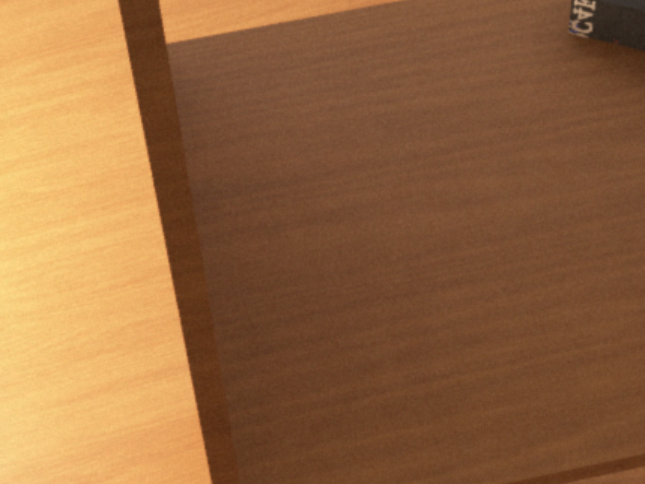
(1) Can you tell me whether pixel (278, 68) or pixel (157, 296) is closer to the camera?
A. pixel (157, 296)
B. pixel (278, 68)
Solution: B. pixel (278, 68)
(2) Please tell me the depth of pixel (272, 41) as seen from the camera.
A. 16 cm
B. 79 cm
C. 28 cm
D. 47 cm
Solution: B. 79 cm
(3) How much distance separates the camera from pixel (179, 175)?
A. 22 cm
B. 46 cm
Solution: B. 46 cm
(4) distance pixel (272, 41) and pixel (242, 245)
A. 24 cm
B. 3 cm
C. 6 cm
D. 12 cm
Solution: D. 12 cm
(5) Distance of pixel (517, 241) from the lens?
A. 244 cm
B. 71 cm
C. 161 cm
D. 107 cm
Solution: B. 71 cm
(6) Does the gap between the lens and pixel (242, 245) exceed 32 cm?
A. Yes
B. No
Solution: A. Yes
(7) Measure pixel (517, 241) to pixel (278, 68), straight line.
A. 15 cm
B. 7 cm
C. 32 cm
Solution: A. 15 cm
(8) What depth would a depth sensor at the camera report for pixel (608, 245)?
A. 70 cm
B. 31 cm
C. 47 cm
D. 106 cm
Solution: A. 70 cm
